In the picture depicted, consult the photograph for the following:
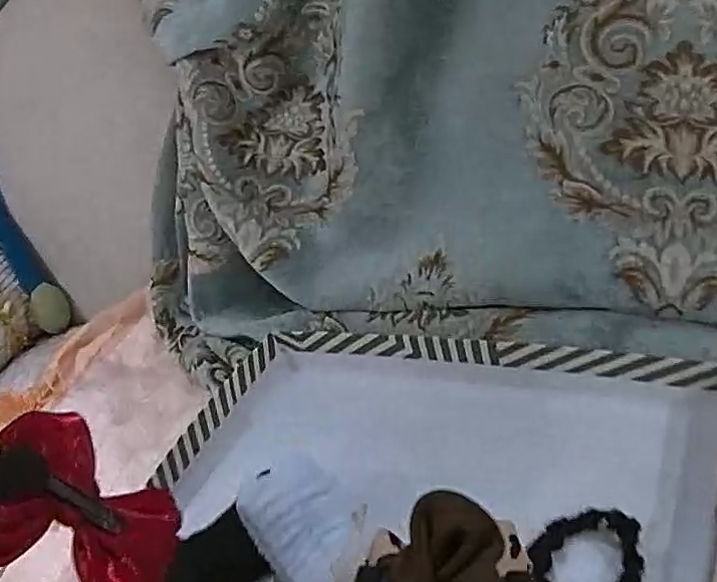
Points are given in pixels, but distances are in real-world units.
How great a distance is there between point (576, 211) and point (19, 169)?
2.501 feet

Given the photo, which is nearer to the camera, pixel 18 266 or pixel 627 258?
pixel 627 258

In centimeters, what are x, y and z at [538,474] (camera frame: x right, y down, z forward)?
(9.9, 9.9, 31.6)

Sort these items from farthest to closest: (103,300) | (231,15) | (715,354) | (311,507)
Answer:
(103,300) > (231,15) > (715,354) > (311,507)

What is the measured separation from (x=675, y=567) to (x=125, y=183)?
0.674 meters

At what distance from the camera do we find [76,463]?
24.0cm

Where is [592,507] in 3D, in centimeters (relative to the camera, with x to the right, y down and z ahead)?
(11.8, 10.7, 28.0)

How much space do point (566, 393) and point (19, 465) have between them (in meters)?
0.301

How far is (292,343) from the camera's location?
0.466 m

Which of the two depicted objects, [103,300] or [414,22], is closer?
[414,22]

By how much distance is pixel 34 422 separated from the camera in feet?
0.767

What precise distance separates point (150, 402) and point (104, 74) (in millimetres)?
378

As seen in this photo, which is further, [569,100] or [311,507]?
[569,100]

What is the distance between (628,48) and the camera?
340 mm

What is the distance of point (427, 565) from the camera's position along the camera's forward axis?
11.8cm

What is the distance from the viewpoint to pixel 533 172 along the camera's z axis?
0.386m

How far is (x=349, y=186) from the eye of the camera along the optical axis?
455 millimetres

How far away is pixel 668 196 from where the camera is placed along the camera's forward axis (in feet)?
1.125

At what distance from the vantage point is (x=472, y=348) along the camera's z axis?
0.385m

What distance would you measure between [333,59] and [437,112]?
0.111m

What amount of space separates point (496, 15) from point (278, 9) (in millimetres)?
174

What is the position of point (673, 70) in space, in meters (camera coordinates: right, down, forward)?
(0.184, -0.146, 0.327)

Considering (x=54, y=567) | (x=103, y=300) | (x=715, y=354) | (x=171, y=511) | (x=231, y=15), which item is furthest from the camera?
(x=103, y=300)
